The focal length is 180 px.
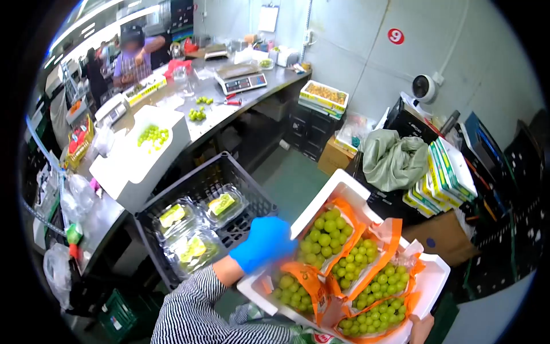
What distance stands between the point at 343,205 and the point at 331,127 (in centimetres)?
128.1

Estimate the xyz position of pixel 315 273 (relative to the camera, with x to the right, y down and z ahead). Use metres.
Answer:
(0.068, 0.241, 0.375)

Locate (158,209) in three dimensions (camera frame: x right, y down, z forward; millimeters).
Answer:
(-514, 142, 556)

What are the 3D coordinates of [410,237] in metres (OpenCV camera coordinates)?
(1.217, 0.623, 1.334)

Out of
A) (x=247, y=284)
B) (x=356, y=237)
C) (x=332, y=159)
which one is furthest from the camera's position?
(x=332, y=159)

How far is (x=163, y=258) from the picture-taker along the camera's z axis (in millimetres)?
472

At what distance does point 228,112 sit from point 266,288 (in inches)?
38.19

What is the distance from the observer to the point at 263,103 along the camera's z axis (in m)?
1.85

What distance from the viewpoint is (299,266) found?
13.76 inches

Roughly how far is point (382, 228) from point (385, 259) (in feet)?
0.31

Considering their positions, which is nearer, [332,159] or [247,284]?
[247,284]

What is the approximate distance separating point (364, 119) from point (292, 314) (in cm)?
182.2

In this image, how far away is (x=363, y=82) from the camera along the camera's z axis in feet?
5.08

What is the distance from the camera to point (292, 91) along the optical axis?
1.71 meters

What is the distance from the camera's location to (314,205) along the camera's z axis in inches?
14.65

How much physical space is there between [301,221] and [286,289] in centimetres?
17.2

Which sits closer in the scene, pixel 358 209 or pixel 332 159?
pixel 358 209

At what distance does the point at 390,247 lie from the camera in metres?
0.40

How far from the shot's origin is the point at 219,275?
251 mm

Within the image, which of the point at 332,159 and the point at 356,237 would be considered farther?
the point at 332,159

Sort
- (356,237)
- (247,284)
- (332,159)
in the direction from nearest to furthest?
(247,284) < (356,237) < (332,159)

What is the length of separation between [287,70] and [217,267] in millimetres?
1784

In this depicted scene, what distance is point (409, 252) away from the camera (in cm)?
36.6
